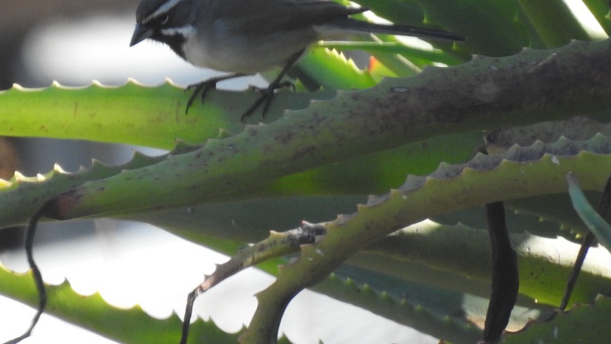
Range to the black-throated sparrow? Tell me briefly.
The black-throated sparrow sits about 19.2 inches away.
